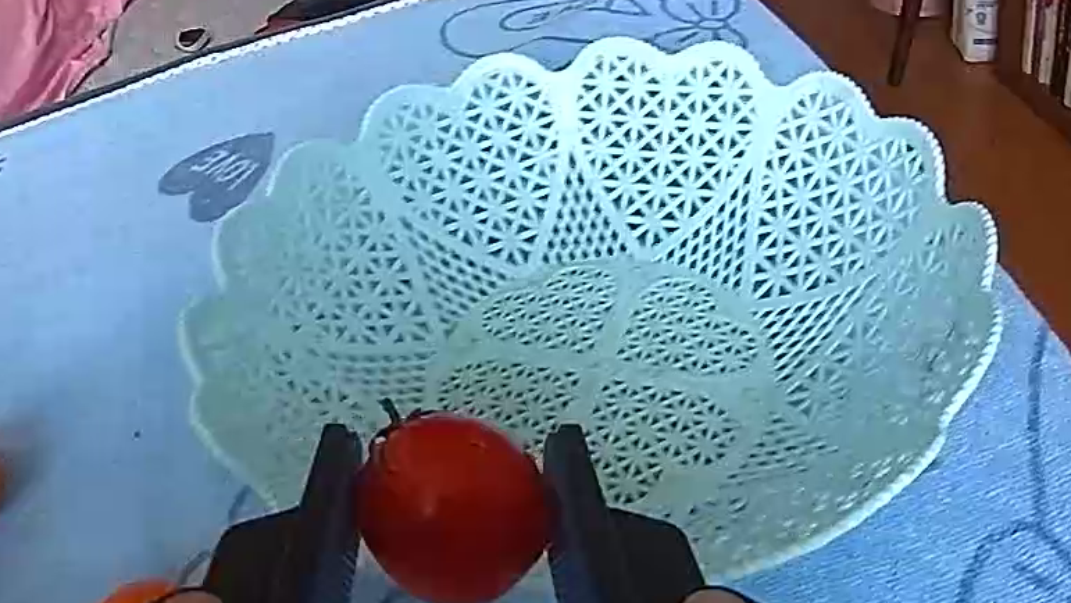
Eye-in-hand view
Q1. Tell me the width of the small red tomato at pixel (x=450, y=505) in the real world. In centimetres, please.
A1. About 2.7 cm.

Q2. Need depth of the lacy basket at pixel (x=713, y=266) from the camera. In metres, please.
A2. The camera is 0.273 m from the lacy basket at pixel (x=713, y=266).

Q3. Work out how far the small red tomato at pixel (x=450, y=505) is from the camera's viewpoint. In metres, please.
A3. Maybe 0.106 m.

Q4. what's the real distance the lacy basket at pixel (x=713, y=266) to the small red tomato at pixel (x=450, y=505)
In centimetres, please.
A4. 19.0 cm or so.

